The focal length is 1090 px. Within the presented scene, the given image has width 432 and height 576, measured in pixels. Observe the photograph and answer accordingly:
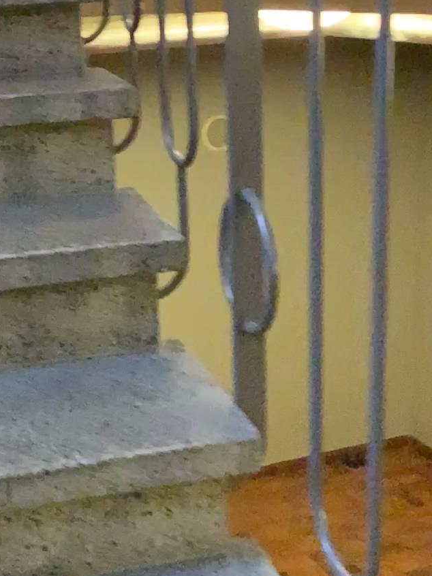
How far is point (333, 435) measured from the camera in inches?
59.5

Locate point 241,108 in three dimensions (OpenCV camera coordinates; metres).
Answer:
(0.03, -0.21, 1.25)

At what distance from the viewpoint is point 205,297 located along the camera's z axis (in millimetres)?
1558

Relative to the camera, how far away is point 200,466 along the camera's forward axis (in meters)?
1.26

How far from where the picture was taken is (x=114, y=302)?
59.6 inches

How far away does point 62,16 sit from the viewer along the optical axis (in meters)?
1.98

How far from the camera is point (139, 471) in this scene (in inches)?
48.7

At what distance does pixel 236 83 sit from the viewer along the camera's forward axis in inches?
49.1

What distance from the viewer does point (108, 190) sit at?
67.9 inches

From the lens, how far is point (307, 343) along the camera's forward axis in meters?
1.22
